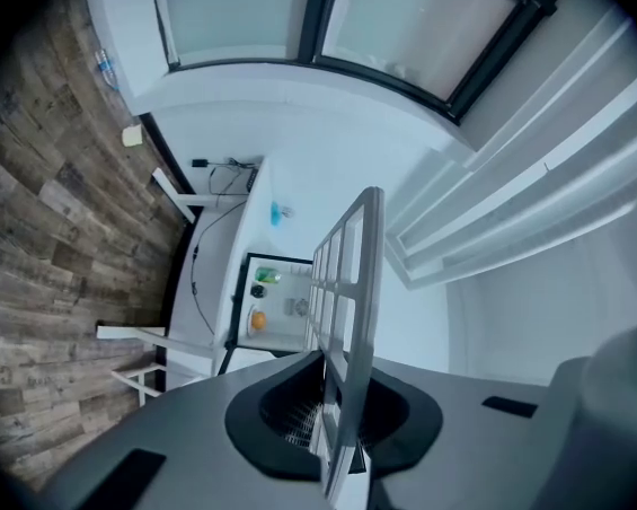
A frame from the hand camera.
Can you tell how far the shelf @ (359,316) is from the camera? Approx. 67 mm
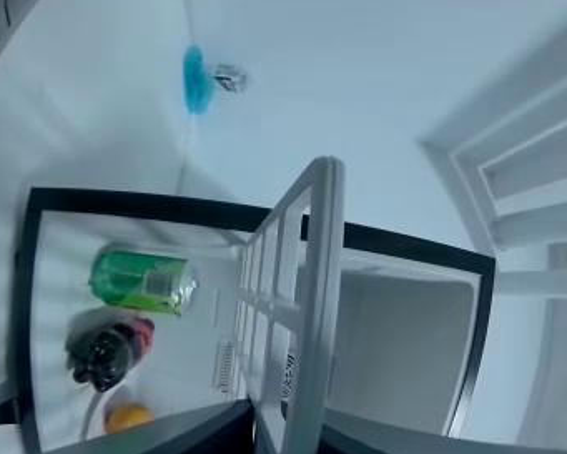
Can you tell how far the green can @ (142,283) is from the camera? Approx. 223 mm
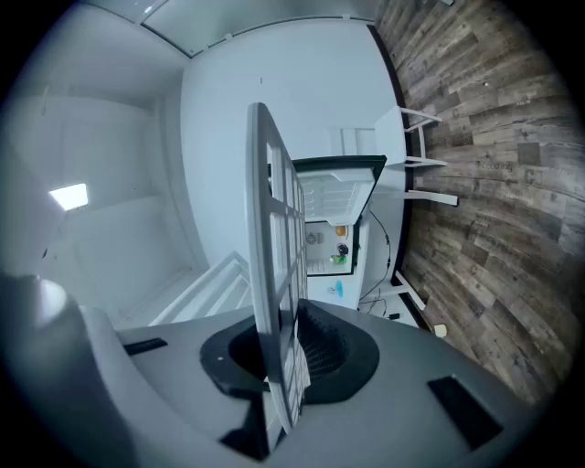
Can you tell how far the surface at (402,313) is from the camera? Approx. 960 mm
